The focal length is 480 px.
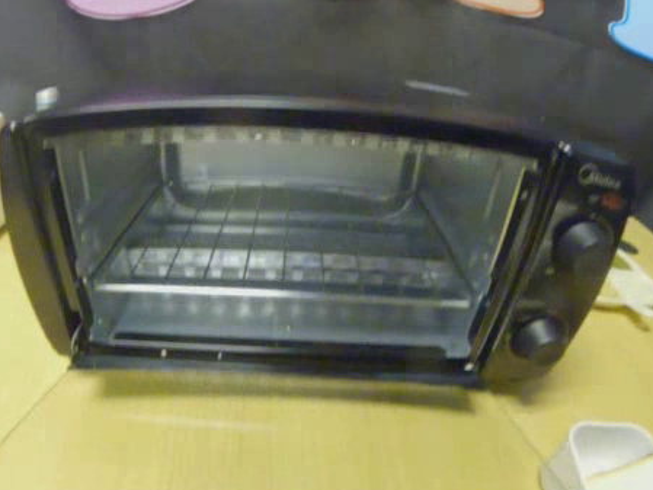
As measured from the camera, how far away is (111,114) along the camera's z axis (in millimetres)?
211

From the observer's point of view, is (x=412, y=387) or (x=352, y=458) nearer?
(x=352, y=458)

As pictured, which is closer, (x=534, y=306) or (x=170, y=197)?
(x=534, y=306)

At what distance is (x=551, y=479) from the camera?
23.5 centimetres

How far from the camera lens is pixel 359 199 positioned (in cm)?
48.2

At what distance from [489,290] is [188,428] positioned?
0.700ft

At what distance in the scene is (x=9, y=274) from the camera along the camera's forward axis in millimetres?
420

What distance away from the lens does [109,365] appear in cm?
28.9

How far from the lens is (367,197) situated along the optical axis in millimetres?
487

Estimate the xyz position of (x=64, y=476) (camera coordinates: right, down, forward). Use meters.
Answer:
(-0.162, 0.153, 0.226)

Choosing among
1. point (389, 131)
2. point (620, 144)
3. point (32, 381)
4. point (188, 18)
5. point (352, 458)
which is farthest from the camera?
point (620, 144)

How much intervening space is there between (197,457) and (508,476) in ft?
0.651

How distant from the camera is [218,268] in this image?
1.207 feet

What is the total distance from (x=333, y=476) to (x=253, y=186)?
13.19 inches

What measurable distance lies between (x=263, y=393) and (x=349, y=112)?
0.693ft

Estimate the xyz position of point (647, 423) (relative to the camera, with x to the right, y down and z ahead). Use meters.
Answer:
(0.267, 0.145, 0.298)

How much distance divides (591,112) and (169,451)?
78.2 cm

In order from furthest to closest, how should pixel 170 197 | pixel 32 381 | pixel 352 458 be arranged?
pixel 170 197 > pixel 32 381 > pixel 352 458

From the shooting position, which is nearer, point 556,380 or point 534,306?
point 534,306

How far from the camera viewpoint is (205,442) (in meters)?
0.262

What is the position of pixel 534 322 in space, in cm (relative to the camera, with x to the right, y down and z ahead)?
(13.3, 5.0, 28.1)

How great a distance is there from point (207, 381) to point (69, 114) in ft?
0.718

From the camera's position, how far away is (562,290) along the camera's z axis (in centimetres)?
27.0
